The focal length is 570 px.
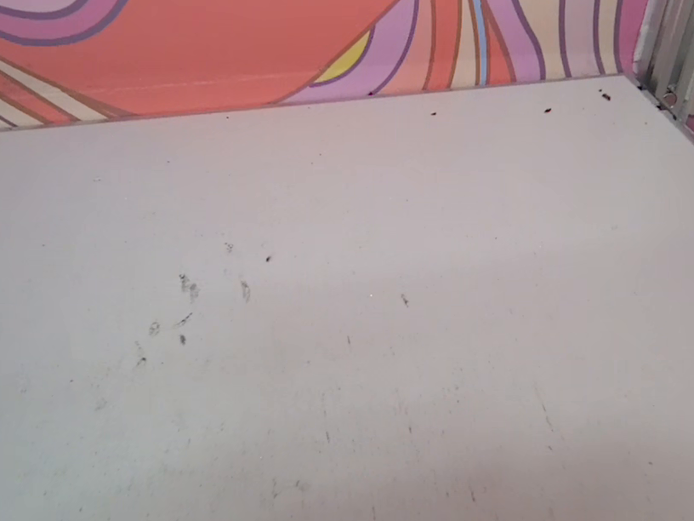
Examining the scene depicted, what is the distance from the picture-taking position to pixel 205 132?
0.376 meters

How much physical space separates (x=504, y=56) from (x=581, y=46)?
0.062 meters

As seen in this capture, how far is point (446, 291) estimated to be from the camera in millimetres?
263

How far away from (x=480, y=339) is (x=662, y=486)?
0.281 feet

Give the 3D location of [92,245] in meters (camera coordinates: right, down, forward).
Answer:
(-0.124, -0.008, 0.305)

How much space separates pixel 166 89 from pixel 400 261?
0.784 ft

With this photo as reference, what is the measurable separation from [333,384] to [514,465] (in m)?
0.075

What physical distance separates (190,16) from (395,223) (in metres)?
0.210

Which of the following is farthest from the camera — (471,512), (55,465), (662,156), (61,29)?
(61,29)

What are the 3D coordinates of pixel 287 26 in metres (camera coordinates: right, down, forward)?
(-0.039, -0.153, 0.405)

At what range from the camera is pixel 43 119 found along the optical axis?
42.9 cm

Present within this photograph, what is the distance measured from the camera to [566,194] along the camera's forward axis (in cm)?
30.7

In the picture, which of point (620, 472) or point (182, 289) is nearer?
point (620, 472)

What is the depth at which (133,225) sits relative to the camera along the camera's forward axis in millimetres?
315

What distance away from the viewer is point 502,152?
33.9 cm

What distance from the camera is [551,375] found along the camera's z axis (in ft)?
0.733

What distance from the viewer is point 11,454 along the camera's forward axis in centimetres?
22.4

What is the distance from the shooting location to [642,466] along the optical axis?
0.635 feet

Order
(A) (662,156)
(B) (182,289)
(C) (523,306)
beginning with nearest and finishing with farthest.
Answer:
(C) (523,306)
(B) (182,289)
(A) (662,156)

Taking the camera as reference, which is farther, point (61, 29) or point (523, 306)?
point (61, 29)

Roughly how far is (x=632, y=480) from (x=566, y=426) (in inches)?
1.09

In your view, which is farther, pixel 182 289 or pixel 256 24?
pixel 256 24

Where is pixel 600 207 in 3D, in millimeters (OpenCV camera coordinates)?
(139, -27, 296)
